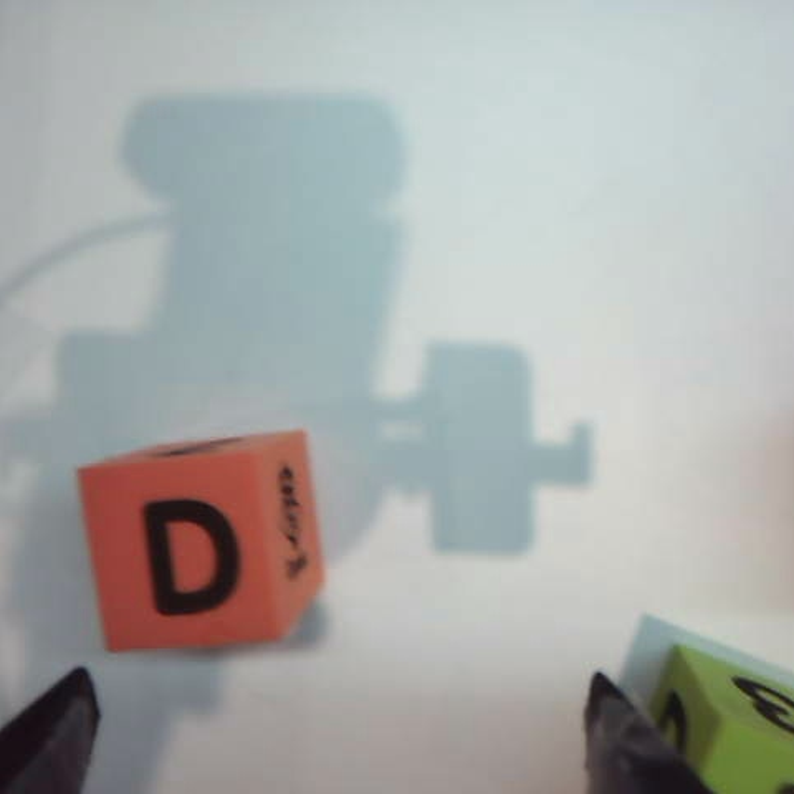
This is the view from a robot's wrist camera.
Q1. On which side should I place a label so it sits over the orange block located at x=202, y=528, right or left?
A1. Left.

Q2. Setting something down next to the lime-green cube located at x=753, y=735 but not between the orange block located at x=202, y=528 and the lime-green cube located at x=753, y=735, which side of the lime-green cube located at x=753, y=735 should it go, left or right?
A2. Right.

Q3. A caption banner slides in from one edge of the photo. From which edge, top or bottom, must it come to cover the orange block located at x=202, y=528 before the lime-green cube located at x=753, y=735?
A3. Top.

